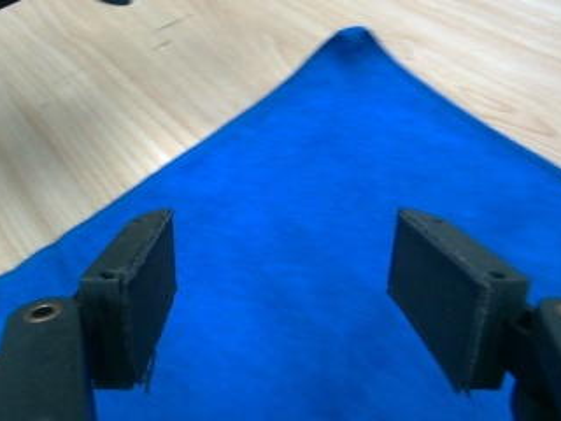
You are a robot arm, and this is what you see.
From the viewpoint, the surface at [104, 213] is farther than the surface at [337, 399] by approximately 5.5 cm.
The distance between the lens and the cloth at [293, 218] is 20.1 cm.
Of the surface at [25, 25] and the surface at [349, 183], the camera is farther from the surface at [25, 25].
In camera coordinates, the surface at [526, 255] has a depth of 18.6 cm.
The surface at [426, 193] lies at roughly 20.7 cm from the camera.
